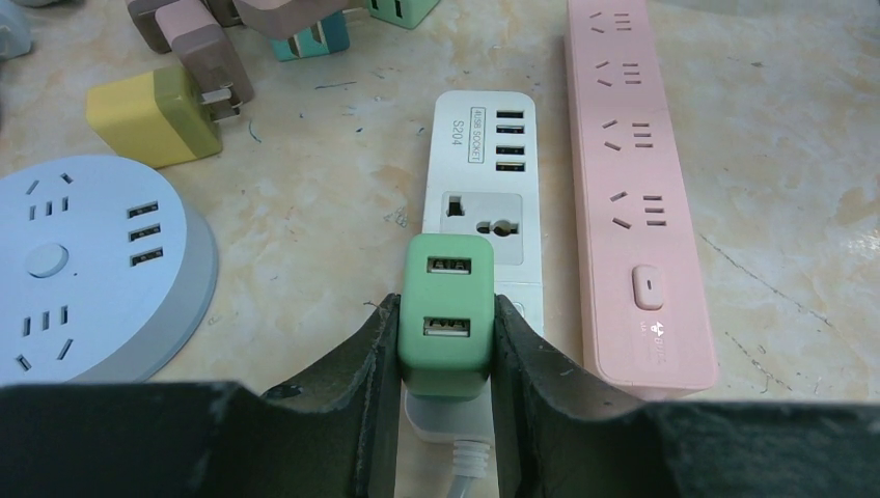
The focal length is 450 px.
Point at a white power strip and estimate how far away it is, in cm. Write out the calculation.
Pixel: (480, 192)
Edges: (424, 216), (539, 212)
Apparent size = √((539 - 424)² + (216 - 212)²) = 115 px
Physical size ≈ 4.8 cm
Distance from the camera = focal length × physical size / apparent size = 450 × 4.8 / 115 = 18.8 cm
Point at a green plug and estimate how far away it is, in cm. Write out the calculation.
Pixel: (447, 300)
Edges: (441, 398), (452, 234)
Apparent size = √((452 - 441)² + (398 - 234)²) = 164 px
Physical size ≈ 4.7 cm
Distance from the camera = focal length × physical size / apparent size = 450 × 4.7 / 164 = 12.9 cm
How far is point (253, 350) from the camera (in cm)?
19.0
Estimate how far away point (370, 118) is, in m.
0.252
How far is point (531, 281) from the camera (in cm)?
17.3
